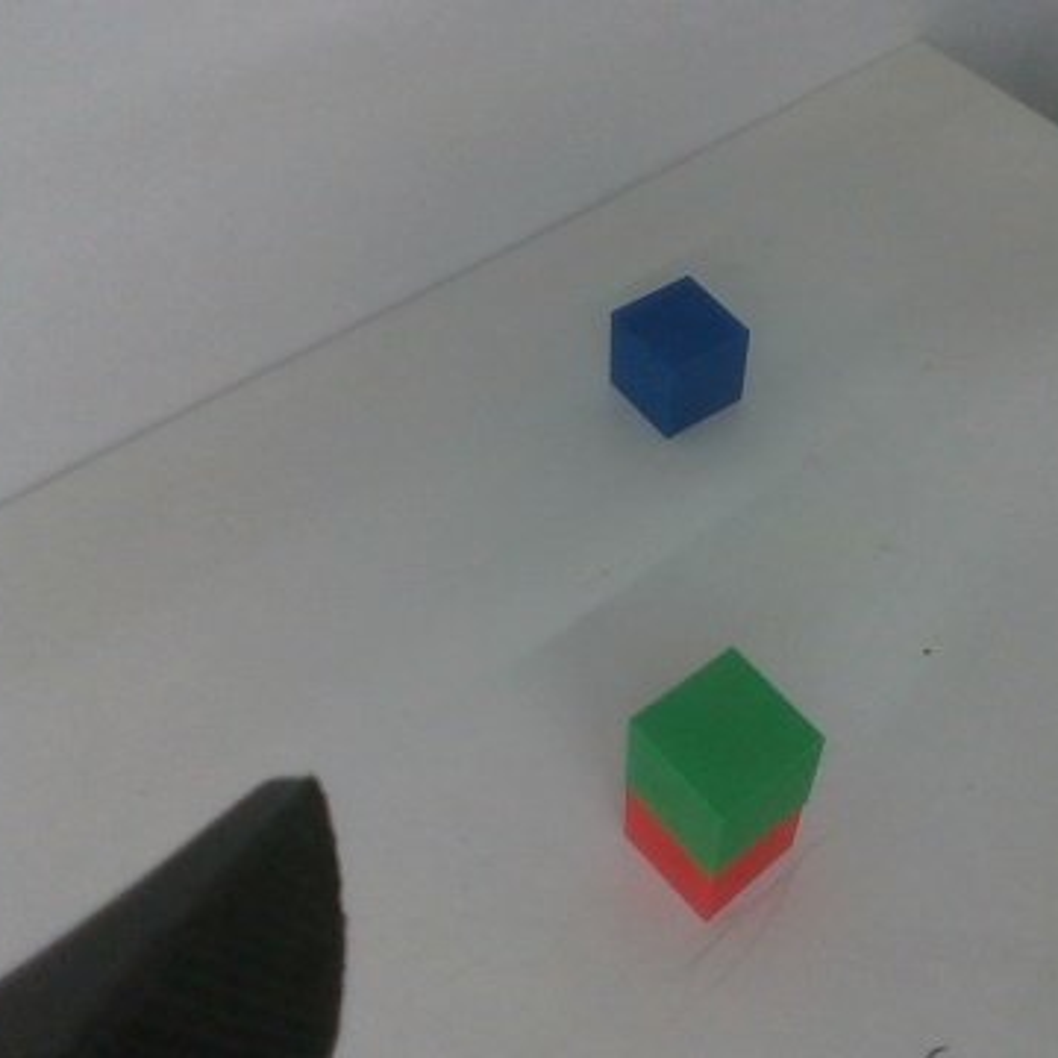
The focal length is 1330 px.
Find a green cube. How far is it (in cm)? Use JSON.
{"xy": [730, 733], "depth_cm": 48.3}
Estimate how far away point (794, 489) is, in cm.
69.1
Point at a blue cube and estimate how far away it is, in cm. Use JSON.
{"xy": [677, 351], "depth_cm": 68.0}
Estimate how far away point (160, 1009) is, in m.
0.09
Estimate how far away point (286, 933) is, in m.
0.10
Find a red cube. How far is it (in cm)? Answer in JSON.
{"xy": [668, 856], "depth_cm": 53.2}
